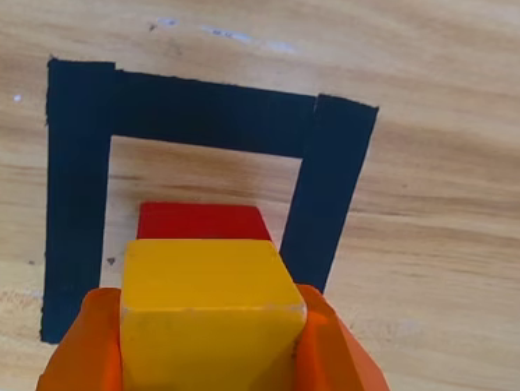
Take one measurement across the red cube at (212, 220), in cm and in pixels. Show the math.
True size ~ 3.9 cm
Endpoints: (140, 219), (264, 222)
Size in the image = sqrt((264 - 140)**2 + (222 - 219)**2) = 124 px
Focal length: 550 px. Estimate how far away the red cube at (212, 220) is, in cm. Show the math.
Distance = focal length * true size / size in the image = 550 * 3.9 / 124 = 17.3 cm
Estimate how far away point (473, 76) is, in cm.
16.7
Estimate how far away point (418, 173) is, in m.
0.18
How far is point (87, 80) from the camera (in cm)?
16.7
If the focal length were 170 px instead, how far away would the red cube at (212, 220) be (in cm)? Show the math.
Distance = focal length * true size / size in the image = 170 * 3.9 / 124 = 5.3 cm
